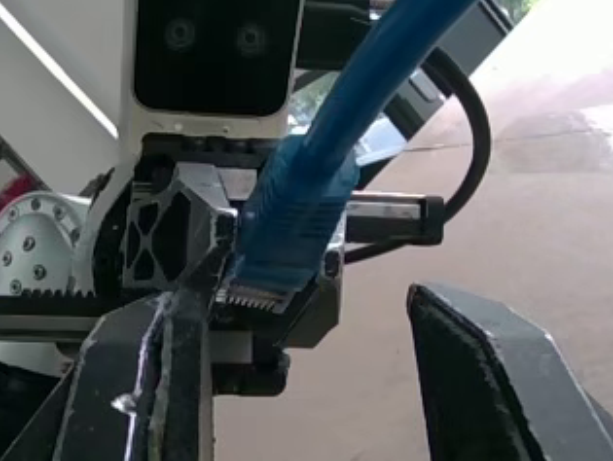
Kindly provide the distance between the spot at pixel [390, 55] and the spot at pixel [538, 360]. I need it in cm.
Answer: Roughly 3.3 cm
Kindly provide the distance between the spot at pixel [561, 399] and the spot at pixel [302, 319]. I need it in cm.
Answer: Roughly 5.2 cm
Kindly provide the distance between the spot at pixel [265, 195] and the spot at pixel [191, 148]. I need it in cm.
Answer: Roughly 10.1 cm
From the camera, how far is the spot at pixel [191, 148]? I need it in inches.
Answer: Roughly 7.4 in
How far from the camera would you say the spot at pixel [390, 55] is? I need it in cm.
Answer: Roughly 6.9 cm
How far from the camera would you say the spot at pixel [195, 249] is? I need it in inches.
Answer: Roughly 5.9 in
